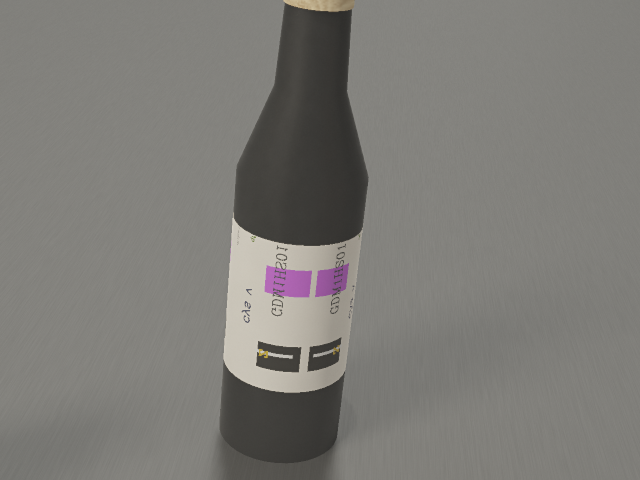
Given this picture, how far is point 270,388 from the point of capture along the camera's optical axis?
481mm

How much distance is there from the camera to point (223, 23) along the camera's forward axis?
1335 millimetres

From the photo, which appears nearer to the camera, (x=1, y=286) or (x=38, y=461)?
(x=38, y=461)

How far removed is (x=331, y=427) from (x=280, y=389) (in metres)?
0.04

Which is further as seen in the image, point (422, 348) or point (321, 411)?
point (422, 348)

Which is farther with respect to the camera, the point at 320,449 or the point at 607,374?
the point at 607,374

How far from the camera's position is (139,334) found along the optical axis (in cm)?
59.6

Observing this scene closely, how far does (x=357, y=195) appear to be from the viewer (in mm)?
455

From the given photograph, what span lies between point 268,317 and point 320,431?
70 millimetres

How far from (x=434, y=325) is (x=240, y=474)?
0.20 m

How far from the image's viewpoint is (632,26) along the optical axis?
1.58 metres

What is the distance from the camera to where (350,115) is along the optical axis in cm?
45.2

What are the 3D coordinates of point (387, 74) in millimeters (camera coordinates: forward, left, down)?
(1180, -77, -188)

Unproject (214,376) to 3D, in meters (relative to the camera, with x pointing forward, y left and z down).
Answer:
(0.563, 0.057, 0.074)

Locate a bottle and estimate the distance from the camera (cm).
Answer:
[295, 247], 45.1 cm

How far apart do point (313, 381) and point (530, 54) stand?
3.122 ft

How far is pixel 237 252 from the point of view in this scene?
0.47 m

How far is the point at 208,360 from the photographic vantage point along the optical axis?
57.7 cm
